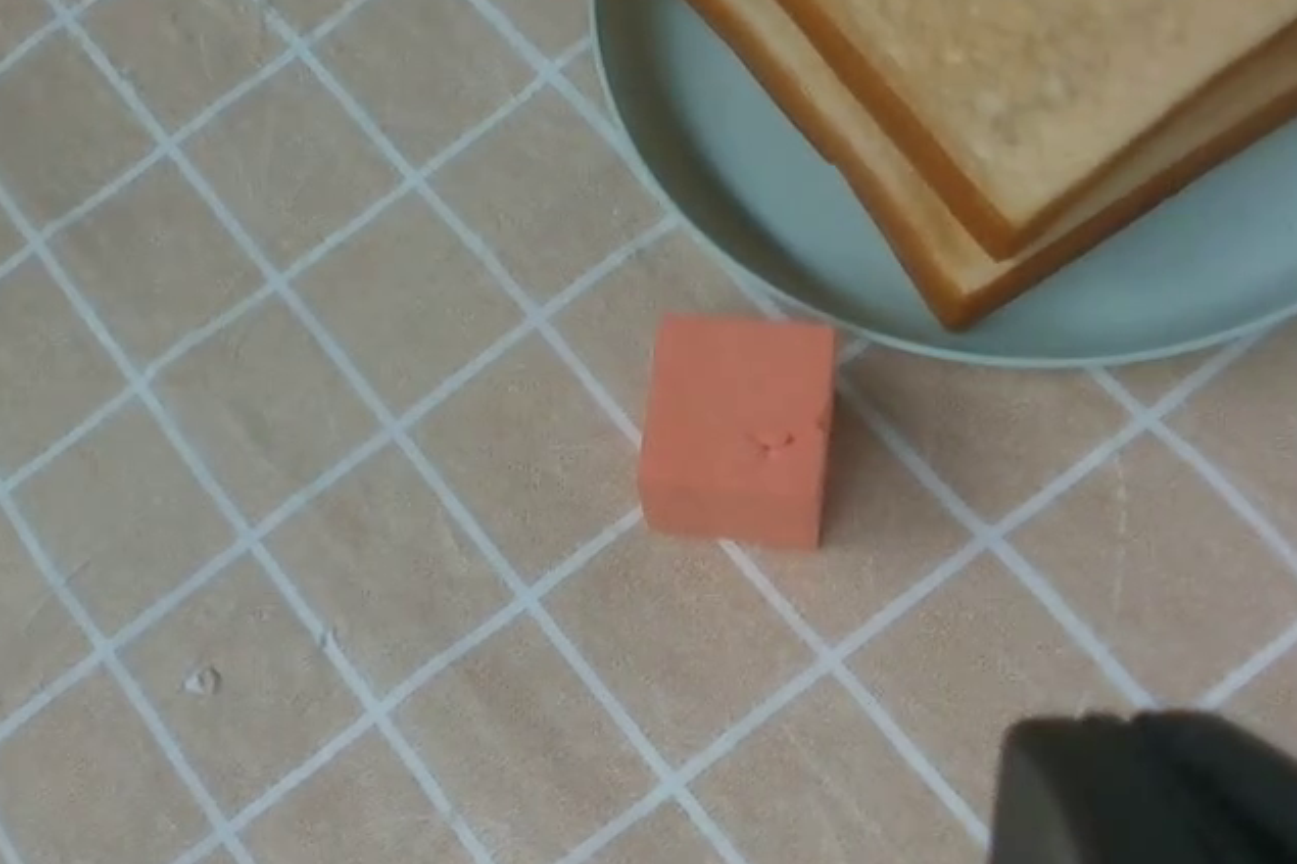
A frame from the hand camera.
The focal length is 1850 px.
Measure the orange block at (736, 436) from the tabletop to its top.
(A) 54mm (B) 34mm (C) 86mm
B
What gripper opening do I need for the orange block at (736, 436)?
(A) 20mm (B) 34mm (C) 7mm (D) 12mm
B
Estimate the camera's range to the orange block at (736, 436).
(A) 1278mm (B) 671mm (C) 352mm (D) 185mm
C
